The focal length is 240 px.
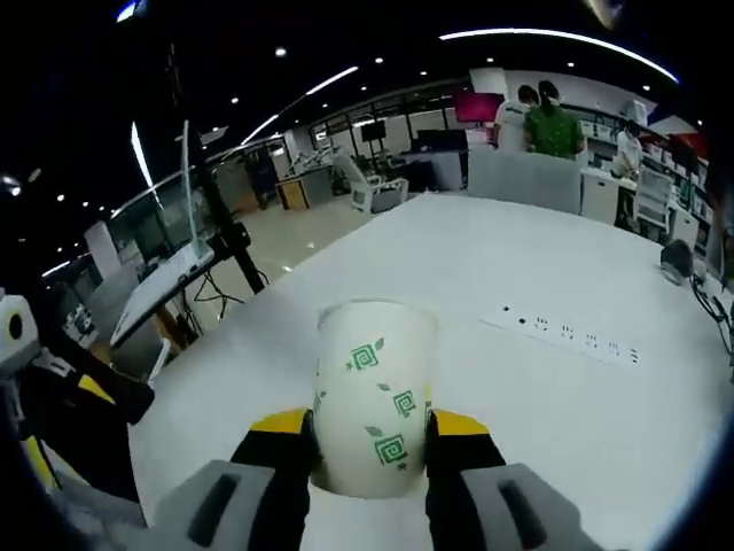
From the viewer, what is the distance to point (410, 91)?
368.9 cm

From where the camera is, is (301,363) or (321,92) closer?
(301,363)

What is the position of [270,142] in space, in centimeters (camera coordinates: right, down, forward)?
(-245.2, -378.8, 482.8)

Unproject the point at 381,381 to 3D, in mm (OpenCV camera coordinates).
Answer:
(5, 35, 91)

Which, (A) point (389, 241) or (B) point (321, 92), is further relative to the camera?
(B) point (321, 92)

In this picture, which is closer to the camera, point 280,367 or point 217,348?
point 280,367

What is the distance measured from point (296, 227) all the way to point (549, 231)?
3684mm

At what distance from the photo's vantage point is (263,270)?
2.53 meters

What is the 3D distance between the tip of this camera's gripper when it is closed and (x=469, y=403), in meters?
0.15

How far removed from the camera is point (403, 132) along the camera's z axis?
4332 mm

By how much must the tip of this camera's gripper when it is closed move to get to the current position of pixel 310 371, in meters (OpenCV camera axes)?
(-0.090, 0.050, 0.182)

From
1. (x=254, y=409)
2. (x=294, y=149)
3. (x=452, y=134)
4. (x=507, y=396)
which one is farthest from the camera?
(x=294, y=149)

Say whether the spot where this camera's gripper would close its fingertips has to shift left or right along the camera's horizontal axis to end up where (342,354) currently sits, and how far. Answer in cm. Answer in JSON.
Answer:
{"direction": "left", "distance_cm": 2.2}

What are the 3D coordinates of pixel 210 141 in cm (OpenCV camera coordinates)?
(-351.3, -339.7, 372.4)

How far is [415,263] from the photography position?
48.5 centimetres

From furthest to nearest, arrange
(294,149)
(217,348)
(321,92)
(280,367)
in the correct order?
(294,149) → (321,92) → (217,348) → (280,367)

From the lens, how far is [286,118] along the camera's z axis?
184.67 inches

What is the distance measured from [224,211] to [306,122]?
6283 millimetres

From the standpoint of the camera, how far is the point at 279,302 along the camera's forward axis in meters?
0.48

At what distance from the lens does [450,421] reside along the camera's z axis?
0.302 feet

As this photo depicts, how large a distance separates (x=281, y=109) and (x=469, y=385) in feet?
18.72

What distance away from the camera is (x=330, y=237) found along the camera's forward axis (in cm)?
287.8

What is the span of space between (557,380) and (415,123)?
547.3cm

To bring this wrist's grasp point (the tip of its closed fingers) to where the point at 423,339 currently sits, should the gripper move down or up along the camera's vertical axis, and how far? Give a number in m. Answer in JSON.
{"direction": "up", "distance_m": 0.034}

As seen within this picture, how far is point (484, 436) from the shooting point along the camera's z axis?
7.7 cm

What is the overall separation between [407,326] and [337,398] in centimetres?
4.3
